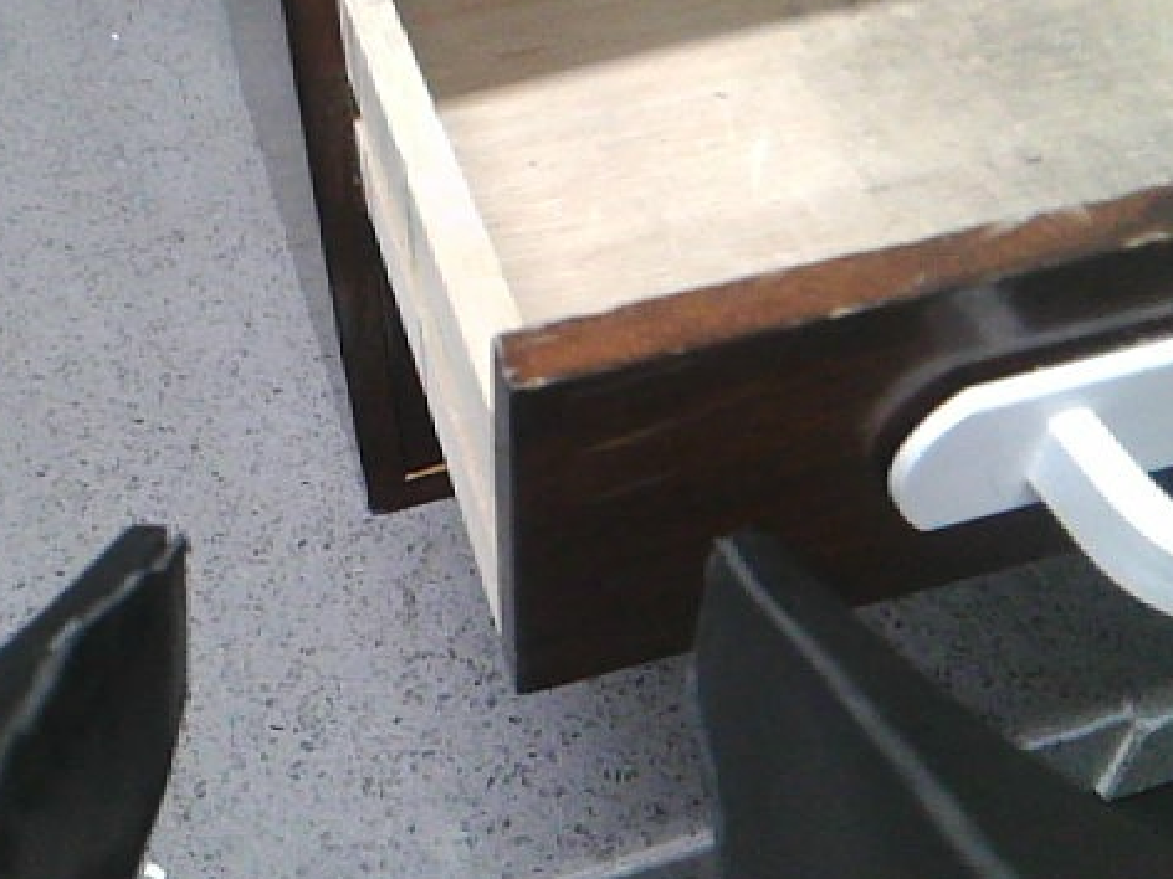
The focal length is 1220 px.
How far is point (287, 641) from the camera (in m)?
0.340
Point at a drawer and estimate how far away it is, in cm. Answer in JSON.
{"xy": [689, 468], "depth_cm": 17.0}
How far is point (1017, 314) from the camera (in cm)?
16.4
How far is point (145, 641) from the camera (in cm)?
9.7
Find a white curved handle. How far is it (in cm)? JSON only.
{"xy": [1089, 468], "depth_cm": 16.8}
